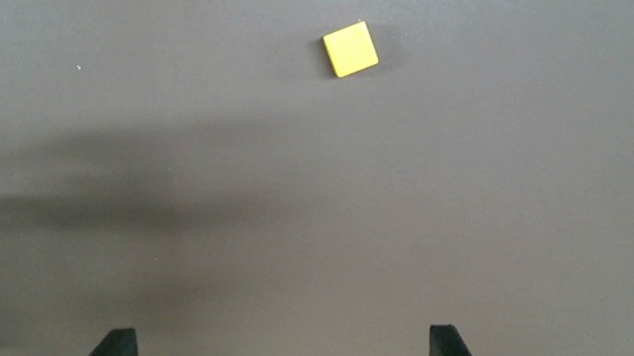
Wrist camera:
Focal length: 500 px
The true width of the block is 0.055 m.
